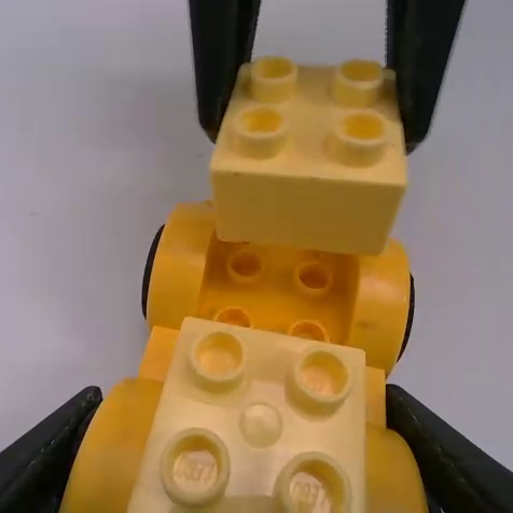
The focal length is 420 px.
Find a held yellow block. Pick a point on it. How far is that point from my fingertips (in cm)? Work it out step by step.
Where the fingertips would meet: at (235, 411), depth ≈ 9.5 cm
Held yellow block: at (305, 207), depth ≈ 7.3 cm
Forward = object depth - fingertip depth = 7.3 - 9.5 = -2.2 cm
Right of the fingertips ≈ 1.2 cm
Down from the fingertips ≈ -4.3 cm
Straight-line distance = √(forward² + right² + down²) = √((-2.2)² + 1.2² + (-4.3)²) = 5.0 cm
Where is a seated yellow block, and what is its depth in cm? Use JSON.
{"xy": [259, 419], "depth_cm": 6.3}
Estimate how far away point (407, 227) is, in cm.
14.3
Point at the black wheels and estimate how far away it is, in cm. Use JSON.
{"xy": [410, 323], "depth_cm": 9.6}
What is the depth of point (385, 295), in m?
0.09
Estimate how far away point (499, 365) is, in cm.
11.3
